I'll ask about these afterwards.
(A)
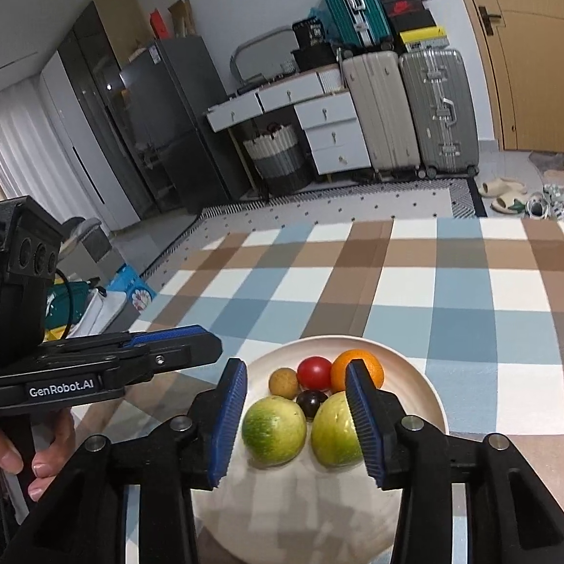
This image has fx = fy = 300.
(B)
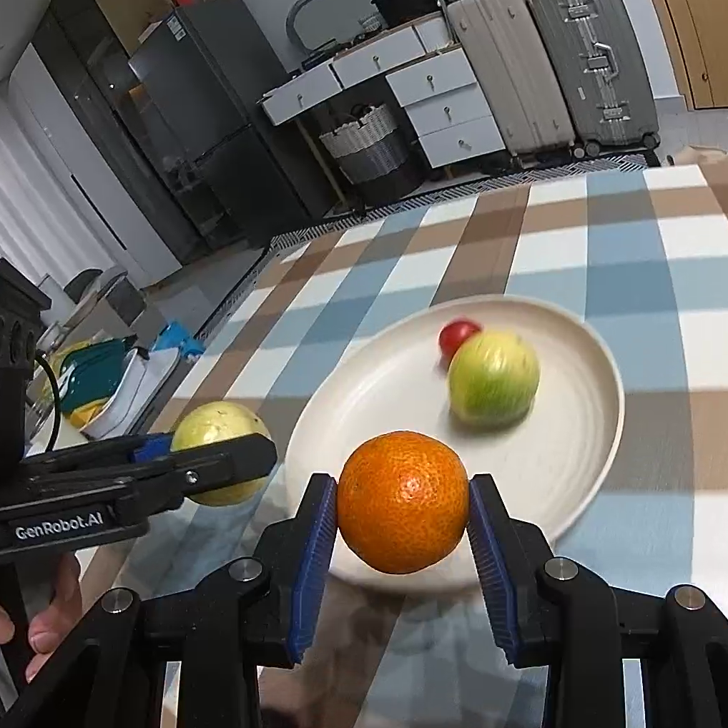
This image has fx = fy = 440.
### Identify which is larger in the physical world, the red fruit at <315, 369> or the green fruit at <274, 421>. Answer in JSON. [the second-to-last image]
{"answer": "green fruit"}

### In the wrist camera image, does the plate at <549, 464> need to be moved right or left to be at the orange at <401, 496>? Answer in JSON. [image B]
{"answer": "left"}

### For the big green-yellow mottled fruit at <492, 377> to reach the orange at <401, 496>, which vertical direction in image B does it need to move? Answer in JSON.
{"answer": "down"}

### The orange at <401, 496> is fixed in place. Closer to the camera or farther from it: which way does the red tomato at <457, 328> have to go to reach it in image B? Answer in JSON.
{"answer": "closer"}

